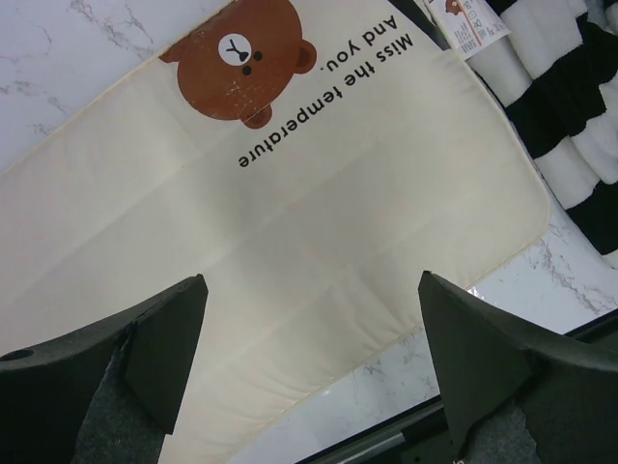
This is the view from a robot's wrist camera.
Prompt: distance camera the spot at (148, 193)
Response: Estimated at 27.6 cm.

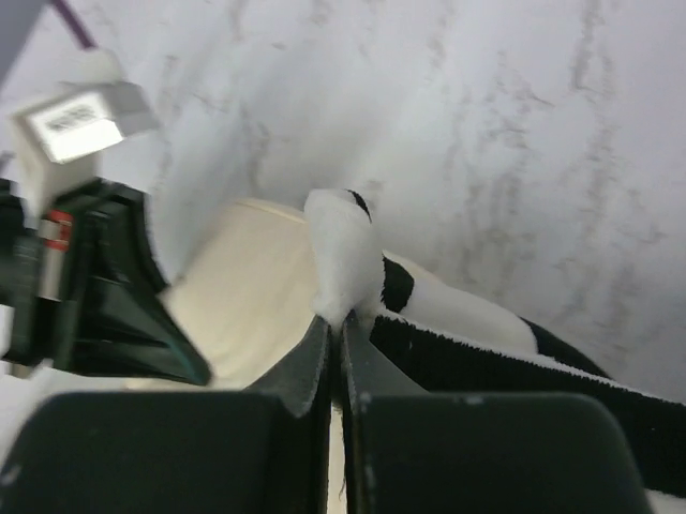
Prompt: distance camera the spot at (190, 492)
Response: Estimated at 3.0 cm.

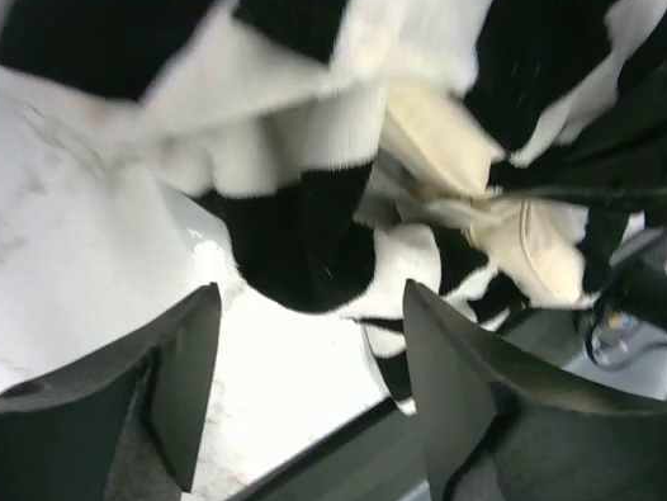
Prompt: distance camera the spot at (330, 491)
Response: Estimated at 39.4 cm.

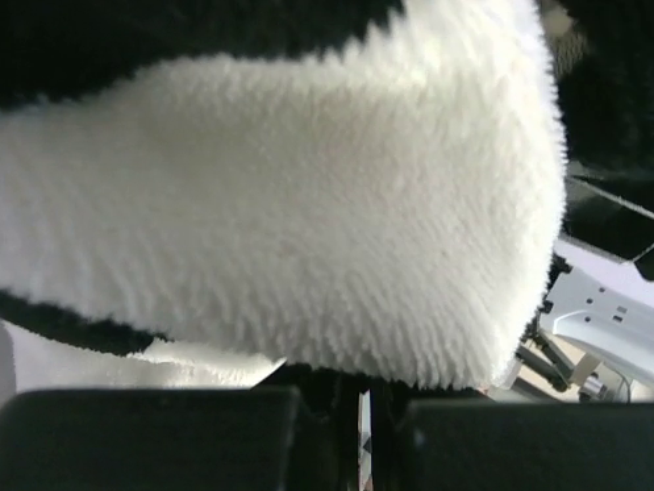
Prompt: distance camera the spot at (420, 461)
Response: Estimated at 3.3 cm.

